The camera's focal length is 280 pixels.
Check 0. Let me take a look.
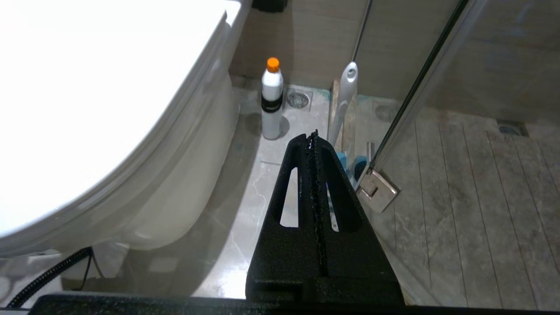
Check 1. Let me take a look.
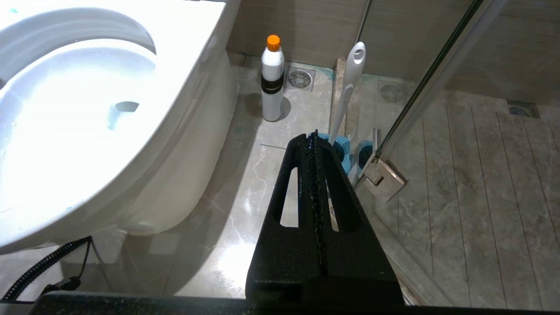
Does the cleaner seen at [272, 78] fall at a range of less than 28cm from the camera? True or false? False
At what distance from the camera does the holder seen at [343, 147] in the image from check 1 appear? 60.2cm
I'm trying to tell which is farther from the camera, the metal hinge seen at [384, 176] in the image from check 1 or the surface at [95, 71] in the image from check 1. The surface at [95, 71] in the image from check 1
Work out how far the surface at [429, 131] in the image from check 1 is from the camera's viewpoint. 36.2cm
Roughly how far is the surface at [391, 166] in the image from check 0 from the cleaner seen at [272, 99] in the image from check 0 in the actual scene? 39.2cm
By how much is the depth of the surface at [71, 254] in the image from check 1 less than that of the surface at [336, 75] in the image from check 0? 26.9cm
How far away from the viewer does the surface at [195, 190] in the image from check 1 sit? 66.7cm
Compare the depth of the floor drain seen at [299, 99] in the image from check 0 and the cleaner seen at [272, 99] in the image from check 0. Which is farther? The floor drain
